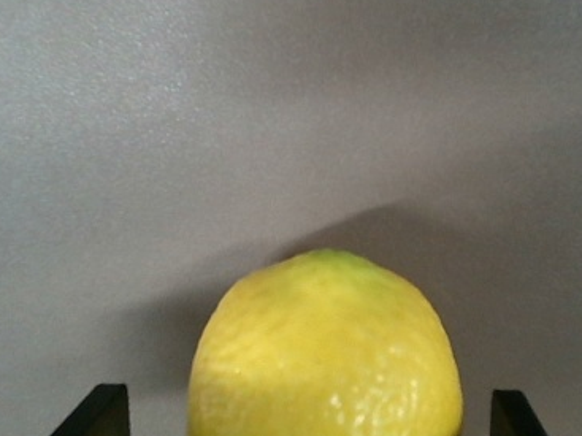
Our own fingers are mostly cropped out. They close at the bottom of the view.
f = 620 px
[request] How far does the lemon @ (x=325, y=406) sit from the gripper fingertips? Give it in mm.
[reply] ~56 millimeters.
